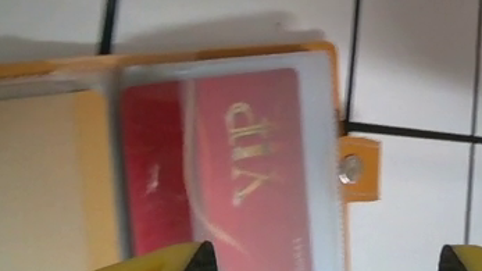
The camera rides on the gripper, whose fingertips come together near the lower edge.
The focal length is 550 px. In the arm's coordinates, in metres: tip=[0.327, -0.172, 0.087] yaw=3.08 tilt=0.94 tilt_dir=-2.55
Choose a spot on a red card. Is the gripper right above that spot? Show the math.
Red card: at (242, 199)
Going straight down, the gripper lands at: (133, 215)
Error right in the image ≈ 0.031 m
Error up in the image ≈ 0.001 m
Image right, in the arm's axes = (cos(yaw), sin(yaw)) = (cos(3.08), sin(3.08)) = (-0.998, 0.062)
Image up, in the arm's axes = (-sin(yaw), cos(yaw)) = (-0.062, -0.998)
Move = error right × image right + error up × image up = 0.031 × (-0.998, 0.062) + 0.001 × (-0.062, -0.998) = (-0.031, 0.001) m
Target = tip + move = (0.327, -0.172) + (-0.031, 0.001) = (0.296, -0.171) m
Length of the move = √((-0.031)² + 0.001²) = 0.031 m
Lined up (within 0.02 m)? 0.031 ≥ 0.02, so no
